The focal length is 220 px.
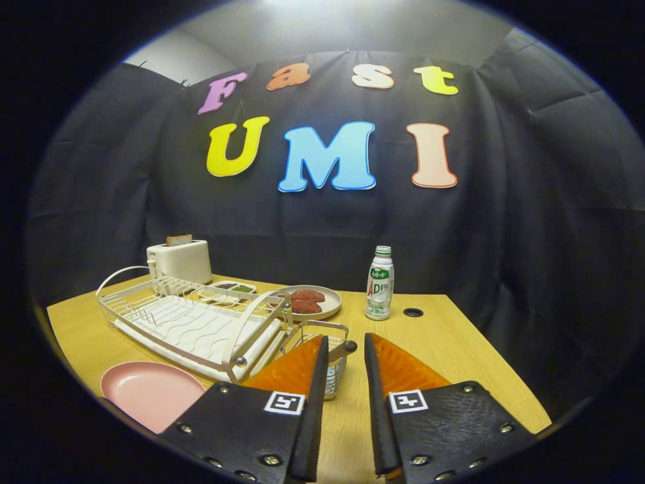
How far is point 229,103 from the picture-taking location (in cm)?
77.9

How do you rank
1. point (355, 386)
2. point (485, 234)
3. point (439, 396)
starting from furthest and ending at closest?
point (485, 234) > point (355, 386) > point (439, 396)

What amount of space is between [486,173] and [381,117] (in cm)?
44.5

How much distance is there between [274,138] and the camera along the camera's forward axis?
29.45 inches

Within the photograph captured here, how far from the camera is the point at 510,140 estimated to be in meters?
0.51

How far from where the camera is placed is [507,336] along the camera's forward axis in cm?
49.6

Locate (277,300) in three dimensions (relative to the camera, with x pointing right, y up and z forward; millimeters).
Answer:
(-92, -133, 421)

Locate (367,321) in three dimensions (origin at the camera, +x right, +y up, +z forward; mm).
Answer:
(101, -214, 476)

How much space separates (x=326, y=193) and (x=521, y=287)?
766mm

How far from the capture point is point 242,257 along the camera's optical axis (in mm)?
796

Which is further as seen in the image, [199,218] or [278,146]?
[199,218]

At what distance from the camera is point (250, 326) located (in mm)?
409

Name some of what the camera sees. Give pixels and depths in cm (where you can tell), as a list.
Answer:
- wooden table [450,350]: 30.7 cm
- toaster [179,260]: 56.1 cm
- small wire basket [333,383]
- pink plate [147,390]
- white dish rack [194,323]: 39.2 cm
- bottle [380,282]: 46.7 cm

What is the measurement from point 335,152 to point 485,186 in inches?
21.66

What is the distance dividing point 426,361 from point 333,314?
0.902ft

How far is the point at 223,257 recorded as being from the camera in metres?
0.81

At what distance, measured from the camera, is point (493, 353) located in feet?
0.86

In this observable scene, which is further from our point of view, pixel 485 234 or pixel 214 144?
pixel 214 144
